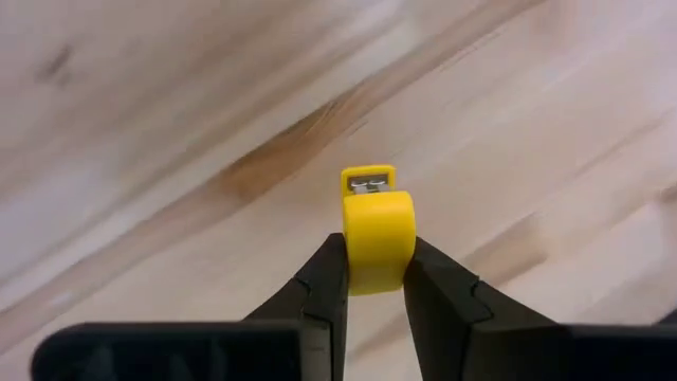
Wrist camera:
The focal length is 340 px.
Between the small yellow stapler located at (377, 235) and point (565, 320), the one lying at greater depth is point (565, 320).
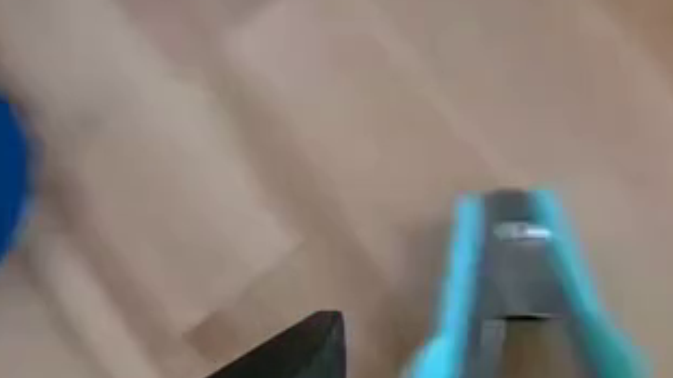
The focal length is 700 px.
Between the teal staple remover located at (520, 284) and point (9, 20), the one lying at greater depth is point (9, 20).
